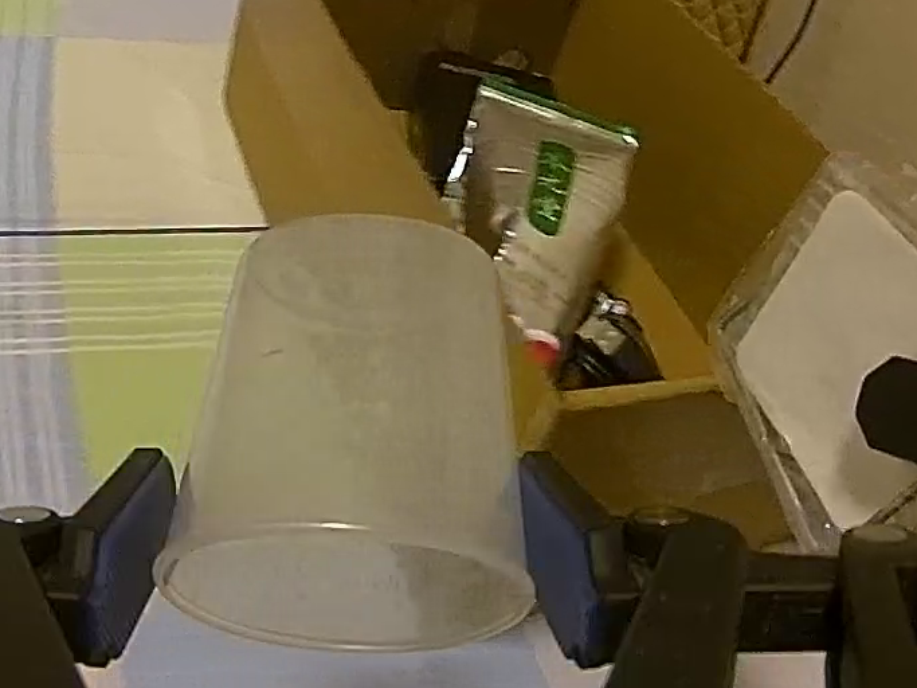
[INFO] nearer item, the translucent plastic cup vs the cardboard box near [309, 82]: The translucent plastic cup
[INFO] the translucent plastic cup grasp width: 5 cm
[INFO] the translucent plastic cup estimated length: 8 cm
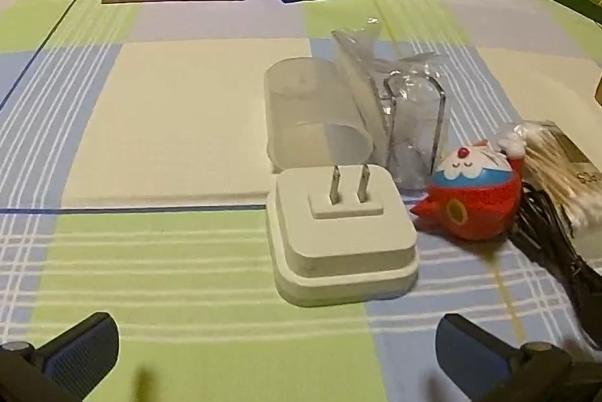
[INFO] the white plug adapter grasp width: 6 cm
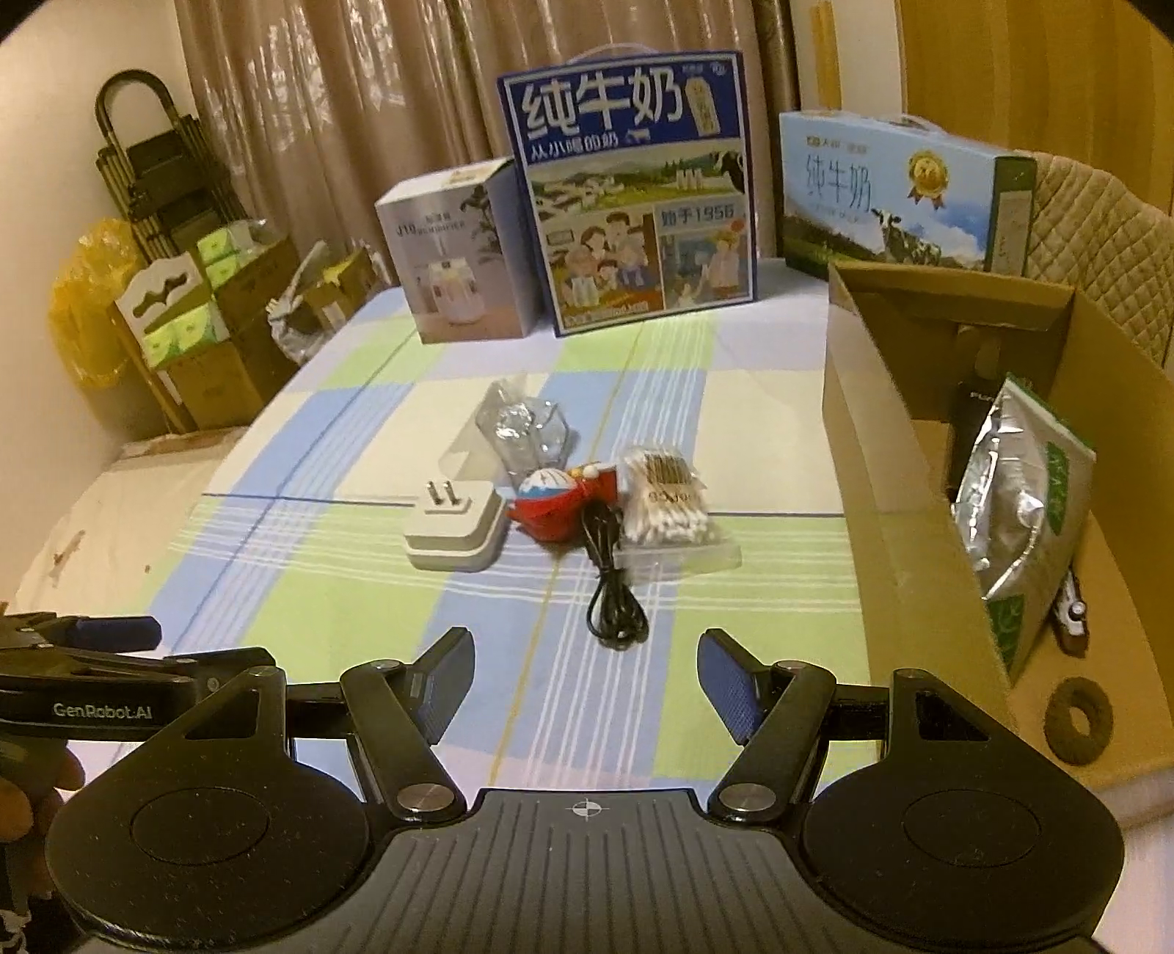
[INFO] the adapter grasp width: 7 cm
